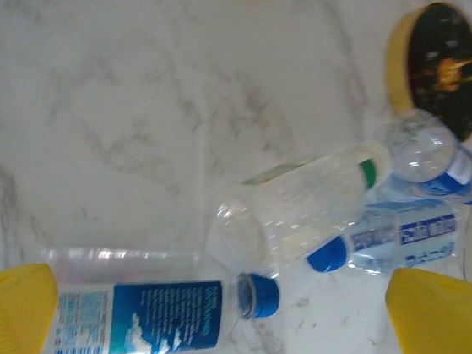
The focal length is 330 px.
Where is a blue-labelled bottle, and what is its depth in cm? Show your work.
Pixel: (396, 235)
Edges: (380, 203), (385, 273)
Span in the image = √((385 − 380)² + (273 − 203)²) = 70 px
Actual span ≈ 5.8 cm
Distance = focal length × actual span ÷ span in the image = 330 × 5.8 ÷ 70 = 27.3 cm
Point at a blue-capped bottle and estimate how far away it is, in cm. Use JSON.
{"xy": [106, 324], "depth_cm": 16.3}
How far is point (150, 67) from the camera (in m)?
0.228
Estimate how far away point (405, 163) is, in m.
0.296
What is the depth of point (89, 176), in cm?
21.0
